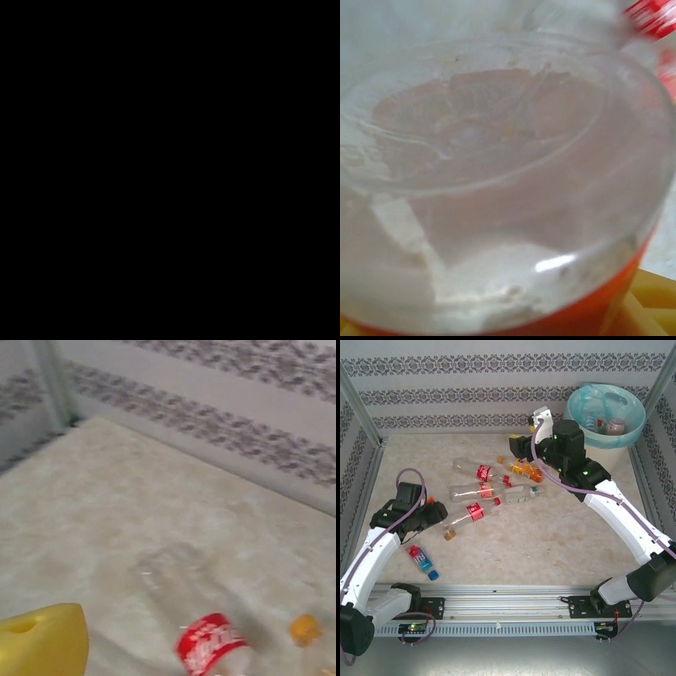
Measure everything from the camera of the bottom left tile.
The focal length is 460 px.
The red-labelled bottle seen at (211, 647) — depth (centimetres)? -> 42
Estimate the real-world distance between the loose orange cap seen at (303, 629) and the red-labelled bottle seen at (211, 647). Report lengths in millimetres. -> 95
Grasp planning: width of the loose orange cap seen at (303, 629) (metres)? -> 0.03
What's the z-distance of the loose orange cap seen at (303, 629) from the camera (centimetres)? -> 45
